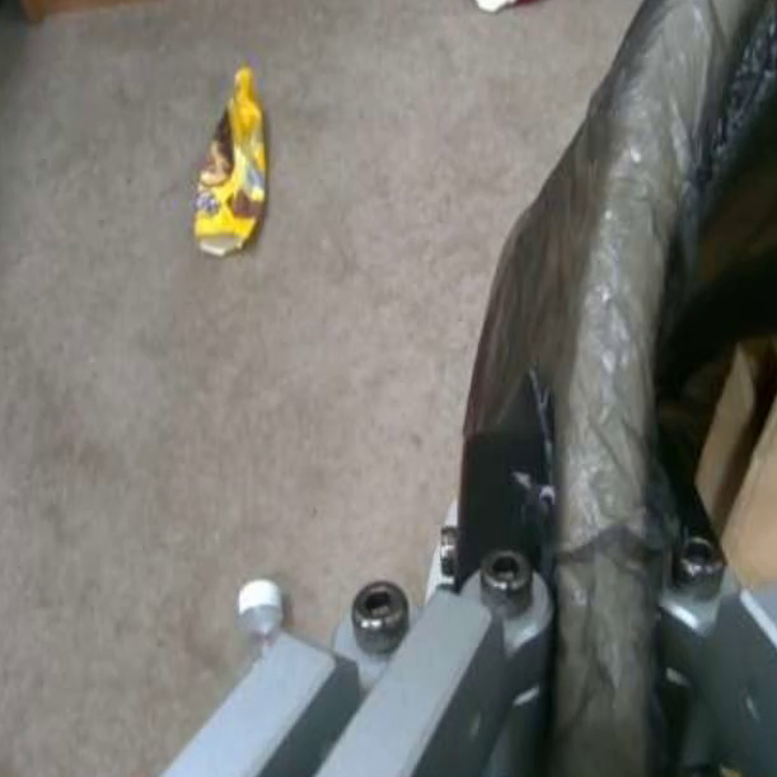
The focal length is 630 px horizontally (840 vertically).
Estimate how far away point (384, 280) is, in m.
0.666
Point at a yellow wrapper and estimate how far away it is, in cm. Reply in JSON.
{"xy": [230, 201], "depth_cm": 69.0}
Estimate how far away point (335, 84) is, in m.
0.819
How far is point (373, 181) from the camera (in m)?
0.733
